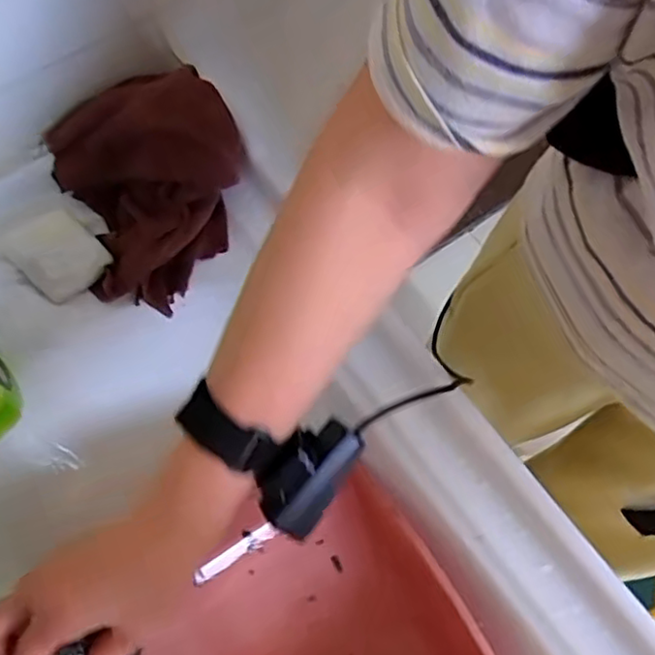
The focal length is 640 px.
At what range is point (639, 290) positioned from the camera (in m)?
0.38

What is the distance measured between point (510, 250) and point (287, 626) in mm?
350

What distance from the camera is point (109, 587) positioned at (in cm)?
34.7

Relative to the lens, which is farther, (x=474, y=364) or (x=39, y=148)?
(x=474, y=364)

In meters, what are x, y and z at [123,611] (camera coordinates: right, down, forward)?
(-0.112, 0.156, 0.353)

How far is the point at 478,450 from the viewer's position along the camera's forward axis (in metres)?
0.46

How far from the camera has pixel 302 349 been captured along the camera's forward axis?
0.33 metres

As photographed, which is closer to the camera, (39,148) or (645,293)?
(645,293)

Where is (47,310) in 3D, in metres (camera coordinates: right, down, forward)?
(-0.218, -0.013, 0.499)

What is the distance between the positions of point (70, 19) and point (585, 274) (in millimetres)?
395

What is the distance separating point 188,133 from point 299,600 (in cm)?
36.4

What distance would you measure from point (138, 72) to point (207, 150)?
10.2 centimetres

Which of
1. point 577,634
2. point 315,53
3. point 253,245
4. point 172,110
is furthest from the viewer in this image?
point 315,53

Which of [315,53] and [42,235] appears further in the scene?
[315,53]

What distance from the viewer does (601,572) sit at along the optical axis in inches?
17.10

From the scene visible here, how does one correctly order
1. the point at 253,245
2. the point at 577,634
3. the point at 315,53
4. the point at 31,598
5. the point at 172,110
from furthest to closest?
the point at 315,53 → the point at 253,245 → the point at 172,110 → the point at 577,634 → the point at 31,598

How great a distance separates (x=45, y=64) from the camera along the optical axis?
472 millimetres

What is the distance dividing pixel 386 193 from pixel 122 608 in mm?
264

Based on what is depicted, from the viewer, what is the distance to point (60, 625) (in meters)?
0.34

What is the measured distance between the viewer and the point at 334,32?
63.6 cm

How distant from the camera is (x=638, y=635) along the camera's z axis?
0.41 metres

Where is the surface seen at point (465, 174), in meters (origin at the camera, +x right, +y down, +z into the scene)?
(0.066, -0.073, 0.308)

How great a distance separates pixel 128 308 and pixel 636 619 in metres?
0.43
